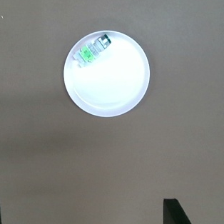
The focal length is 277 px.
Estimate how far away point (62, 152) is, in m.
0.642
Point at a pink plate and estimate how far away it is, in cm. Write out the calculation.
Pixel: (113, 85)
Opposite edges: (63, 74), (150, 74)
Size in the image = 150 - 63 = 87 px
Real size ~ 18.7 cm
Depth = focal length * real size / size in the image = 277 * 18.7 / 87 = 59.5 cm
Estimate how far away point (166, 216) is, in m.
0.141
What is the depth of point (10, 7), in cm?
58.7
